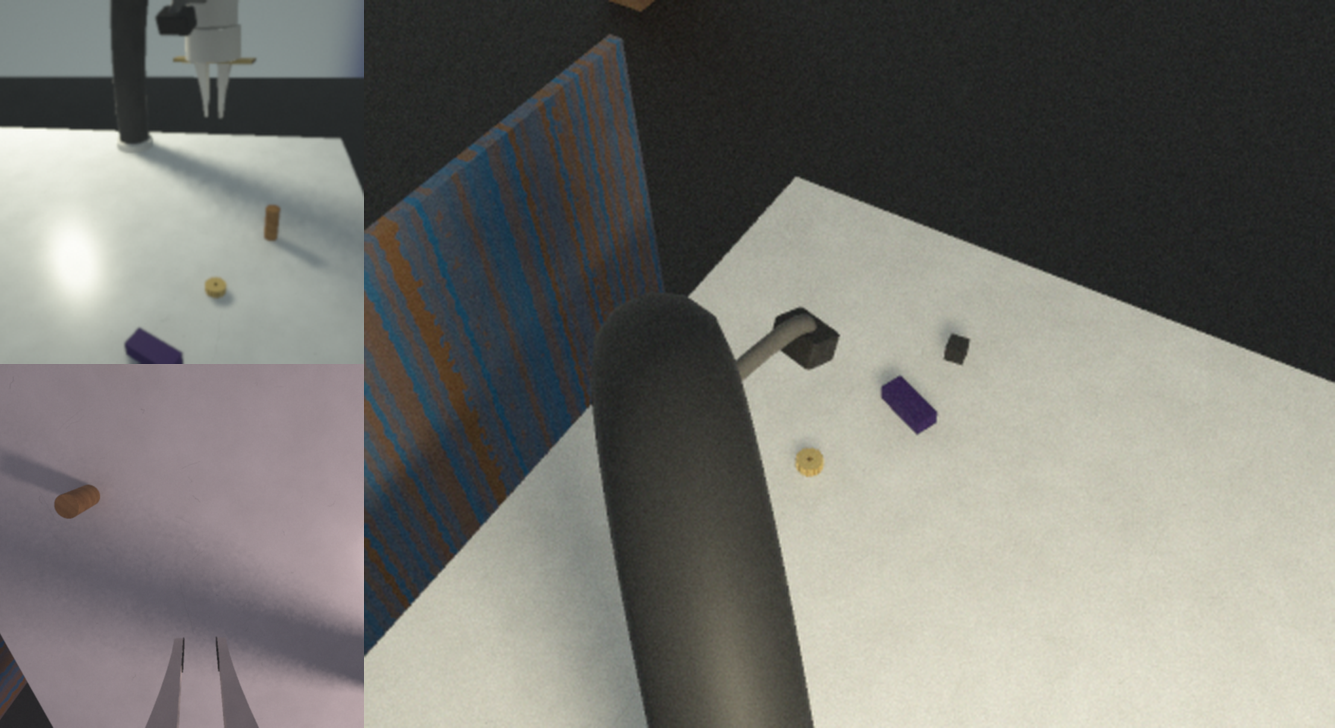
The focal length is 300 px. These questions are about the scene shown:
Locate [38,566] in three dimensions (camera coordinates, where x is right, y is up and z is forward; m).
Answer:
(-0.161, -0.023, 0.354)

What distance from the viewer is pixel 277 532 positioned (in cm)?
32.1

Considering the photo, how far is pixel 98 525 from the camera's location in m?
0.333

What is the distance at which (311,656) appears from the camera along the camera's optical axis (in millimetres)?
371

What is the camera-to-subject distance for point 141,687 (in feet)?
1.326

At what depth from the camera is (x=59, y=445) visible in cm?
30.8

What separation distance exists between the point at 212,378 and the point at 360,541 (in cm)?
22.7

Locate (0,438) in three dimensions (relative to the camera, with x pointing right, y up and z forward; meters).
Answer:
(-0.176, 0.105, 0.310)

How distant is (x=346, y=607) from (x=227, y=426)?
248mm

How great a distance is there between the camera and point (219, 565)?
339 mm

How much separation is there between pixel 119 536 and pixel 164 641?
0.144 metres

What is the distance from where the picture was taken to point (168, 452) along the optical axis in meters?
0.302

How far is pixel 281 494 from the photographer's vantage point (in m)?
0.308

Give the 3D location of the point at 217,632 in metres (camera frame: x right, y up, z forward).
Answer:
(0.044, -0.105, 0.368)

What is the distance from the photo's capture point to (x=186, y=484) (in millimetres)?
311

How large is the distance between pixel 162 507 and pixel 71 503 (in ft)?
0.301
